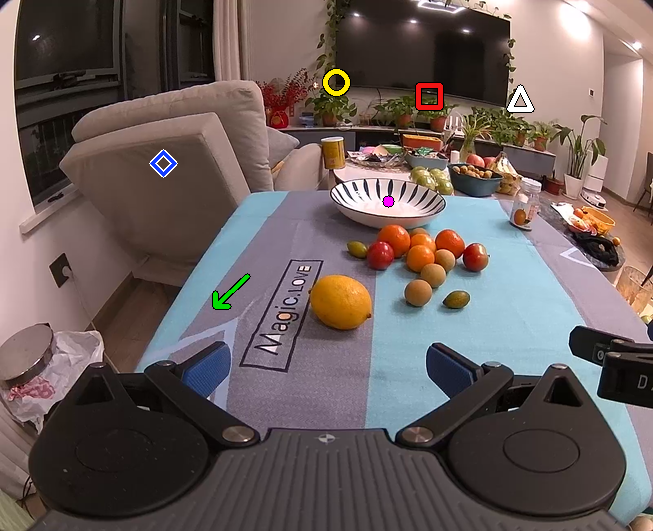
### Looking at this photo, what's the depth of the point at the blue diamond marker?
0.550 m

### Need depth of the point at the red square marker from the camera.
2.241 m

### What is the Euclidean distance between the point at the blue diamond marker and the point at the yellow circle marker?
2.201 m

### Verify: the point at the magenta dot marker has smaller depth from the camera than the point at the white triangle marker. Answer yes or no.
yes

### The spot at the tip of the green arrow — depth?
0.290 m

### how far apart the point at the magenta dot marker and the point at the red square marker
2.376 m

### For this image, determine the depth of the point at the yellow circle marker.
2.215 m

